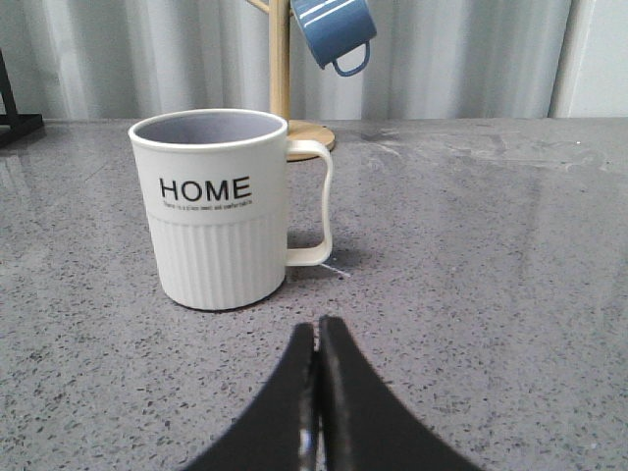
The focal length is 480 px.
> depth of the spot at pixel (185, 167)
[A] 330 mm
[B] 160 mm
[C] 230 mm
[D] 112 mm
[C]
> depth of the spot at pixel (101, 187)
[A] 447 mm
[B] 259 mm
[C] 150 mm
[A]
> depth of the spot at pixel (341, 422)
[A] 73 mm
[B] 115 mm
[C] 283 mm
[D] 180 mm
[A]
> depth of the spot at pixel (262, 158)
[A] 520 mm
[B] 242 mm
[B]
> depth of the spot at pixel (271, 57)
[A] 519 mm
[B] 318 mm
[A]
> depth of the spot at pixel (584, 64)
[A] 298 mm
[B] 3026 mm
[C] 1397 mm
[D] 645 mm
[D]
